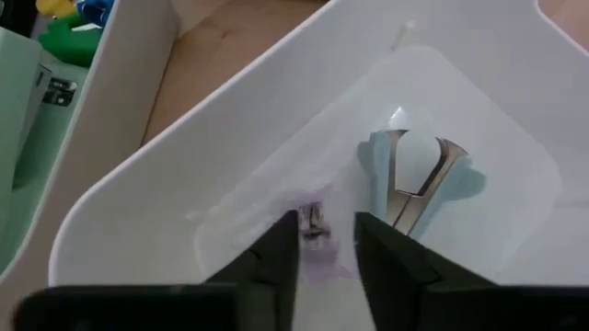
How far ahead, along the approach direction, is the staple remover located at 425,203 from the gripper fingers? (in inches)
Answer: 0.9 in
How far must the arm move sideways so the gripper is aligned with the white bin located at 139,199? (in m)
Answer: left: 0.057 m
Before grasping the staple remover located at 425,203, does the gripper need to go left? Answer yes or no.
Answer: no
